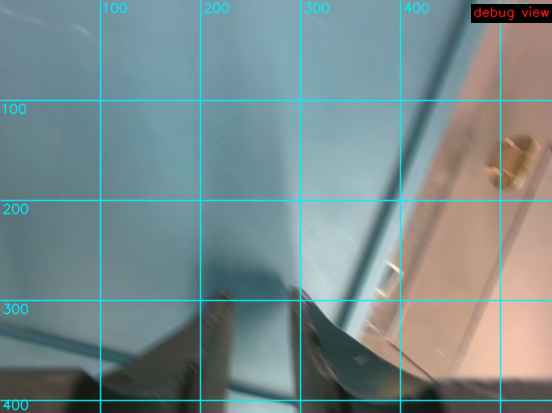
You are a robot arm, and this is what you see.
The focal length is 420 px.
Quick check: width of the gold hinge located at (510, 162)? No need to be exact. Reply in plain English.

I'd say 3 centimetres.

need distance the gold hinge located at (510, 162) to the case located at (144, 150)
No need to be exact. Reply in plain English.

My estimate is 26 centimetres.

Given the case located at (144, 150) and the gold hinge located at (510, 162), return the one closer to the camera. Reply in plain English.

The case is closer to the camera.

